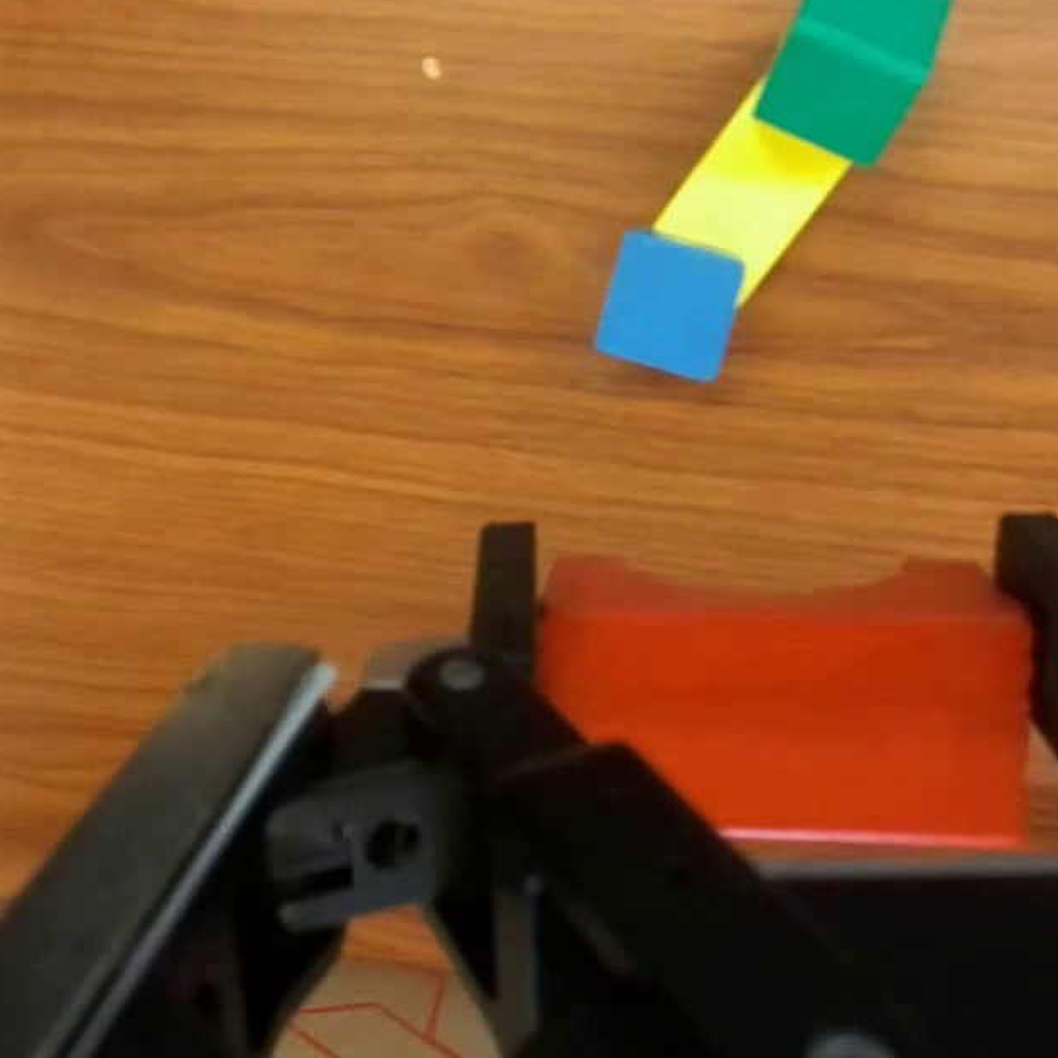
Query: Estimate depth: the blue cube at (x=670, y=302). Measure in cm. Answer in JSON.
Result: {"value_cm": 28.4}
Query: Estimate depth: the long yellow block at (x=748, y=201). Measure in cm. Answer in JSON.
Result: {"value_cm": 30.8}
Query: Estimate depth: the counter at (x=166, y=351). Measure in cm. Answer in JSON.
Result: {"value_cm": 34.8}
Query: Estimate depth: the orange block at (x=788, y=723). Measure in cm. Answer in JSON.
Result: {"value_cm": 15.3}
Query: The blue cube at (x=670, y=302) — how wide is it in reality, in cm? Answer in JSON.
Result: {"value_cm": 2.9}
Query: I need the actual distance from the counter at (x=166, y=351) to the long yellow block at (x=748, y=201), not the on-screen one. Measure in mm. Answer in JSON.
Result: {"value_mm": 166}
